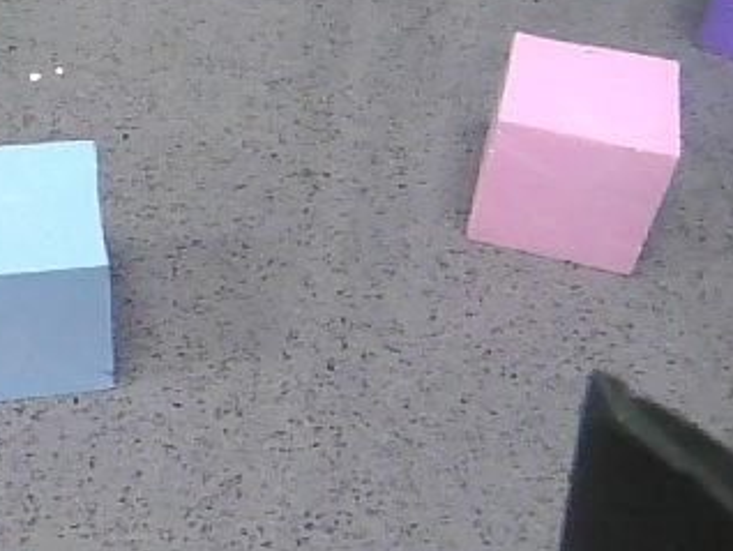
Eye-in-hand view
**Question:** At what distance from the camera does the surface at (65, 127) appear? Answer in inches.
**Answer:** about 18.5 in

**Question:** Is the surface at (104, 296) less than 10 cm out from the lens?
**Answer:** no

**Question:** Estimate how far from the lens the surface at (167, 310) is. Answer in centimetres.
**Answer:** about 40.4 cm

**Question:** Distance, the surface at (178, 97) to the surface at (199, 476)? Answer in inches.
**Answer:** about 7.8 in

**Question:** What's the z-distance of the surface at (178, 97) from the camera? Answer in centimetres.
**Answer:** about 49.2 cm

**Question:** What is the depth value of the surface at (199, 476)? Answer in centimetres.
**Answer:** about 35.7 cm

